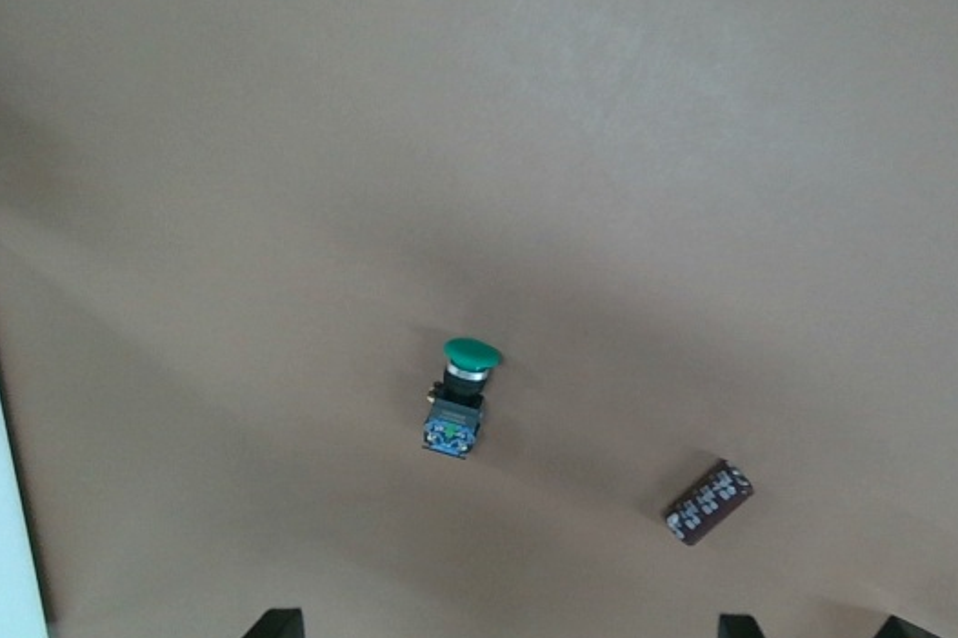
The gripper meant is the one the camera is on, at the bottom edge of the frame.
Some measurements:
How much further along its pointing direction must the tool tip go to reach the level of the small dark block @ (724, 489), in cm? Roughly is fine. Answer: 32 centimeters
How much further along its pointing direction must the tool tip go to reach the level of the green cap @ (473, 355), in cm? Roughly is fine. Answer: 32 centimeters
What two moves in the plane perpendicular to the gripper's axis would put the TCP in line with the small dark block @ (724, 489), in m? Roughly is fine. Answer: right: 0.13 meters; down: 0.06 meters
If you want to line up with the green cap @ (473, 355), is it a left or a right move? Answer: left
